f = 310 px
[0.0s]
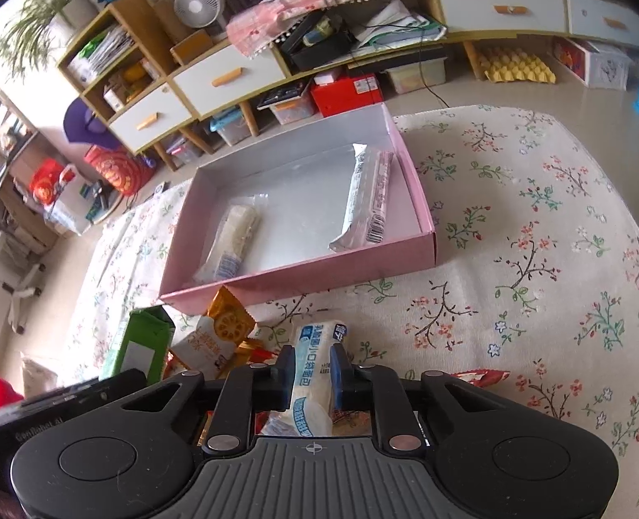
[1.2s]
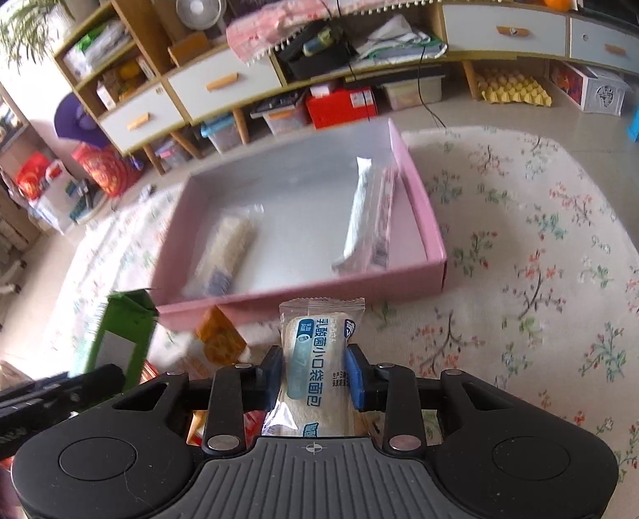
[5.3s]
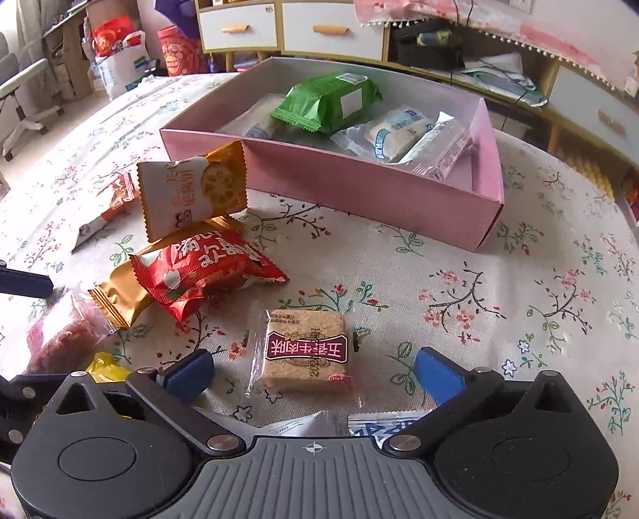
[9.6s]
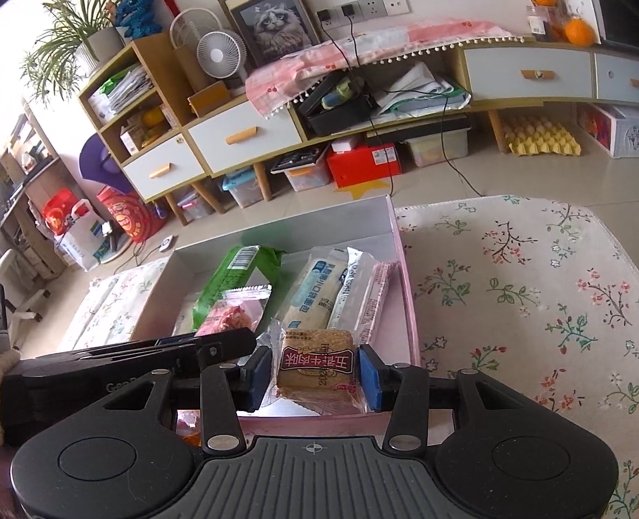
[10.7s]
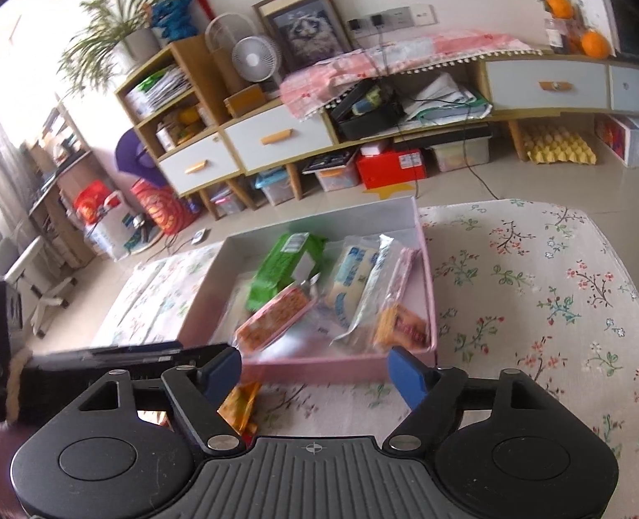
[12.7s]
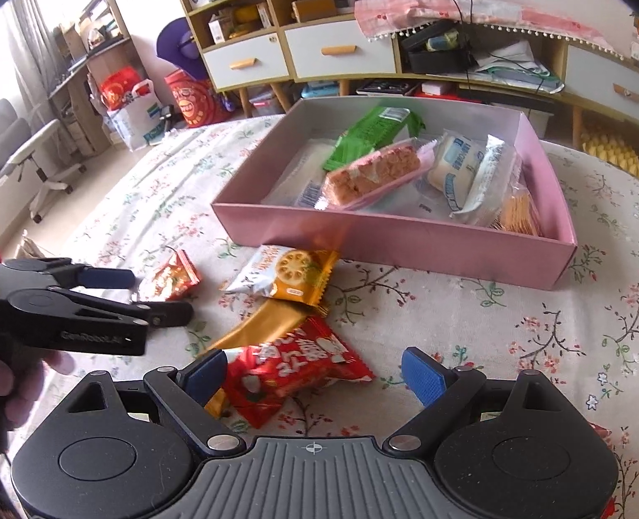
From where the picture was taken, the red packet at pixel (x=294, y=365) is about 143 millimetres away.
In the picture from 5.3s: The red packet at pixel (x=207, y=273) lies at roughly 144 millimetres from the camera.
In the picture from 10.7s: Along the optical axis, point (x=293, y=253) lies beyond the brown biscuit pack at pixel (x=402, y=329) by 104 millimetres.
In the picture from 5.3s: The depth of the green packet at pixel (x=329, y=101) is 243 millimetres.
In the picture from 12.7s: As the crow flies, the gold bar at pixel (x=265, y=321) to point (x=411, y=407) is 99 millimetres.
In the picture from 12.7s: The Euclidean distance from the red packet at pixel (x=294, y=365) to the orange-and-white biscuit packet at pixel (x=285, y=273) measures 69 millimetres.
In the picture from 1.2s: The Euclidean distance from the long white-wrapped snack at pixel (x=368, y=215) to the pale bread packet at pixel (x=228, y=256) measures 140 millimetres.
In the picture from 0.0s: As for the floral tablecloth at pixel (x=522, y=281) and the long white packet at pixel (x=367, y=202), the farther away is the long white packet.
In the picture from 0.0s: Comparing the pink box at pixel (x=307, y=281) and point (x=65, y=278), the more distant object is point (x=65, y=278).
